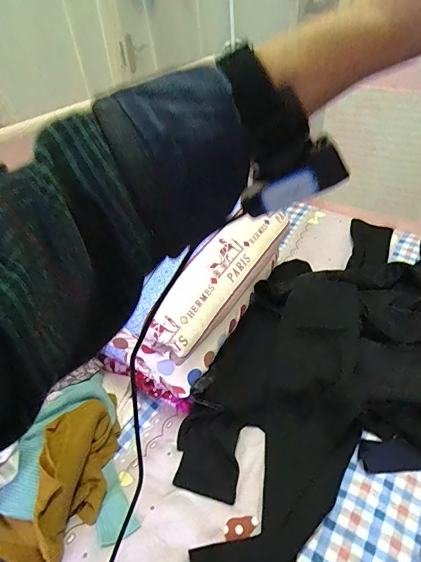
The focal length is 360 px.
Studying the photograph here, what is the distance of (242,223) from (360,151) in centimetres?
72.3

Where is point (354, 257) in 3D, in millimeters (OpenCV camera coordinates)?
(541, -88, 1360)

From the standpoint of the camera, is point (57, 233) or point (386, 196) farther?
point (386, 196)

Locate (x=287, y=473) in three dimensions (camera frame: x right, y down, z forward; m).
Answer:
(0.172, 0.426, 0.805)

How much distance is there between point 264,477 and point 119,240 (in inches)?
30.83

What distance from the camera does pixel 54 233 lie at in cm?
17.9

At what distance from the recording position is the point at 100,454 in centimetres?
83.5

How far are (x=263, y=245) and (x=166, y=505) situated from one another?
68.8cm

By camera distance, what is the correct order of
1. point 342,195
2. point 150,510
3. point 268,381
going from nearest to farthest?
point 150,510, point 268,381, point 342,195

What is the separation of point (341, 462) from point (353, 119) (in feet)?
3.874

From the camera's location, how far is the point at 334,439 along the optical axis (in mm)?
839

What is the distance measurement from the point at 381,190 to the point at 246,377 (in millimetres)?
1004

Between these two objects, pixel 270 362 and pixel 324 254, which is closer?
pixel 270 362

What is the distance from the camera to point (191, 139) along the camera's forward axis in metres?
0.185

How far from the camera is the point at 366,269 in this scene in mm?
1294

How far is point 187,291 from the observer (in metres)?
0.849

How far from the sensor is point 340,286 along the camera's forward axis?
1002mm

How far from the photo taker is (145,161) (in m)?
0.186

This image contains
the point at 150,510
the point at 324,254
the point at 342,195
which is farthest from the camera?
the point at 342,195

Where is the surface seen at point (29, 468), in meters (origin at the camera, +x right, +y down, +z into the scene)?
(-0.360, 0.373, 0.720)

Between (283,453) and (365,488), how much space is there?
0.602 feet

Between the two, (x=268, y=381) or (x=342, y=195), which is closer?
(x=268, y=381)

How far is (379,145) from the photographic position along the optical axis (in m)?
1.399
